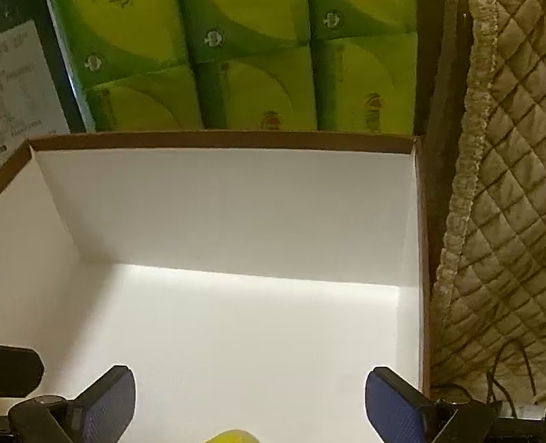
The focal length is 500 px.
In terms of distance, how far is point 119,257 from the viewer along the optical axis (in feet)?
1.195

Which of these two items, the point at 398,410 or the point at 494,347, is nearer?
the point at 398,410

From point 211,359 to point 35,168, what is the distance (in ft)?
0.567

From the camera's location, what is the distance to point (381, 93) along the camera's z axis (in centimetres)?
36.8

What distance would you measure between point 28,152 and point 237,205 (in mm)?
144

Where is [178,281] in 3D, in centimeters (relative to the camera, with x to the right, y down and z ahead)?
(-6.7, 4.2, 35.3)

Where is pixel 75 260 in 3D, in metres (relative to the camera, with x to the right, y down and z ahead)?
(-0.151, 0.029, 0.366)

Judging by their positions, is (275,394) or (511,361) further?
(511,361)

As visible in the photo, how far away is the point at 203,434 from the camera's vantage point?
265 mm

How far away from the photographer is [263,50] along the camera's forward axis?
12.96 inches

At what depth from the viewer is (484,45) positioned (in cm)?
36.4

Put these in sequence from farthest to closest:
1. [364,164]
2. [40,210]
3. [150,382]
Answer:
[40,210] → [150,382] → [364,164]

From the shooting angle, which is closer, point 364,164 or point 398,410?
point 398,410

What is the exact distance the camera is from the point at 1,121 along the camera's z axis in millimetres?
392

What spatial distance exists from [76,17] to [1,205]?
0.423 ft

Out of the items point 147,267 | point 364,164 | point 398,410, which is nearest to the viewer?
point 398,410

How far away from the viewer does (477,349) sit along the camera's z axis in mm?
573

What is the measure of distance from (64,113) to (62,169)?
5.65 inches

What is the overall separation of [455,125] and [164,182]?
27.0cm

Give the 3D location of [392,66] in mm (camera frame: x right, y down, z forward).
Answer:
(89, -115, 356)

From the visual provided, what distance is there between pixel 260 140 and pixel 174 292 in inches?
5.16

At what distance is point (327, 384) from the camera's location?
0.930ft

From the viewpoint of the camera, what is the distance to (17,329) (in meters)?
0.297
